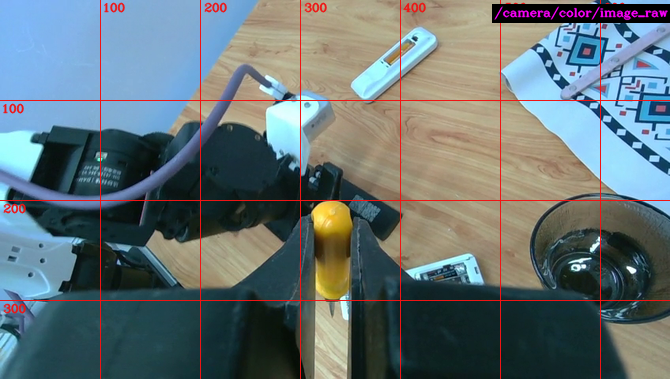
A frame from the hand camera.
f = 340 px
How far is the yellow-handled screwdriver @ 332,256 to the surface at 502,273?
The yellow-handled screwdriver @ 332,256 and the surface at 502,273 are 266 millimeters apart.
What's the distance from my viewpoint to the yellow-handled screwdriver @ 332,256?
The distance between the lens and the yellow-handled screwdriver @ 332,256 is 130 millimeters.
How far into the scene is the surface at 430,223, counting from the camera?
The distance between the camera and the surface at 430,223 comes out to 383 millimeters.
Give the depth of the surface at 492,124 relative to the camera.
From where the picture was taken, the surface at 492,124 is about 396 millimeters away.
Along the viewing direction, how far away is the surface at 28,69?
The distance between the lens and the surface at 28,69 is 577 millimeters.
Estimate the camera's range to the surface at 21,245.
From the look of it, the surface at 21,245 is 370 millimeters from the camera.
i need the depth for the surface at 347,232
The camera depth at the surface at 347,232 is 125 millimeters.
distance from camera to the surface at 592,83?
The surface at 592,83 appears at a camera distance of 352 millimeters.
